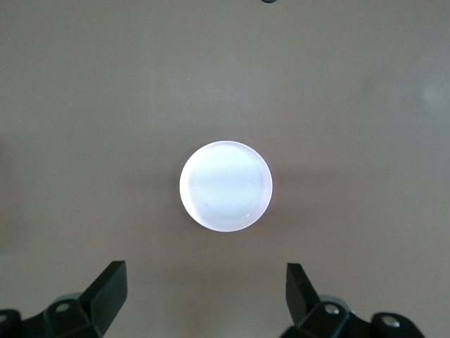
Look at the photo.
gripper tip distance to the pale plate at pixel (225, 184) (mm): 390
